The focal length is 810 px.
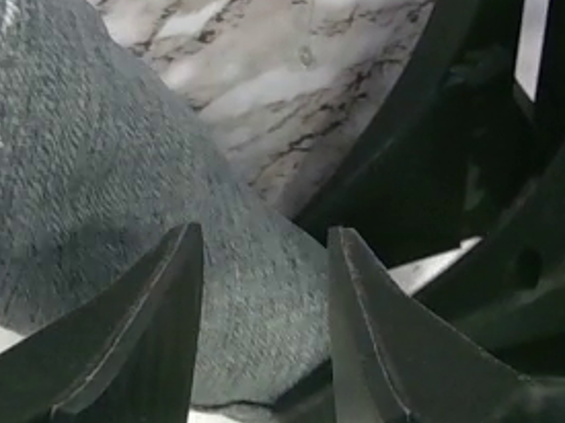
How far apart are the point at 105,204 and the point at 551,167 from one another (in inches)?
3.41

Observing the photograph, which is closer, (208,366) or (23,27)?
(23,27)

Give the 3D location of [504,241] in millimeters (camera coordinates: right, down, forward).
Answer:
(46, 6, 167)

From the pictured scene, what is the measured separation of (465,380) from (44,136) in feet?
0.299

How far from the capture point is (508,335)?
18.1 centimetres

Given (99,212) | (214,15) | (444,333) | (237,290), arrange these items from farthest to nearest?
(214,15), (237,290), (99,212), (444,333)

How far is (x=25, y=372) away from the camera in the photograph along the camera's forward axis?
8.3cm

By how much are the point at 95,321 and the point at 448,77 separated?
0.402 feet

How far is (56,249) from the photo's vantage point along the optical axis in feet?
0.501

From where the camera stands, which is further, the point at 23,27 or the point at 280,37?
the point at 280,37

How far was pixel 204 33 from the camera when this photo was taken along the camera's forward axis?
0.204 meters

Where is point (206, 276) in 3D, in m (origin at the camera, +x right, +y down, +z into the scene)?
(-0.016, 0.013, 0.172)

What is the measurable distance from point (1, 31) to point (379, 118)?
109mm

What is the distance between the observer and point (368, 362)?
0.087m

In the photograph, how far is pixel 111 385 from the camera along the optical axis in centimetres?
8.2

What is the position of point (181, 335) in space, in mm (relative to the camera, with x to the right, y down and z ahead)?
(-15, 19, 126)

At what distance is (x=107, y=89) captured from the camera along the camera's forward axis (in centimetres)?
14.9

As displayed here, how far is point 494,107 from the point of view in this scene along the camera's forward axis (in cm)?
20.5

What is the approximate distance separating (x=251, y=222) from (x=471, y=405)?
0.365 ft

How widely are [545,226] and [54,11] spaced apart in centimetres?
10.1

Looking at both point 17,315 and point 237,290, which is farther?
point 237,290

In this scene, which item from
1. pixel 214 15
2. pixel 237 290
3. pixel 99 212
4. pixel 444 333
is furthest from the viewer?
pixel 214 15

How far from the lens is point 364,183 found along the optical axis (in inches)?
8.37
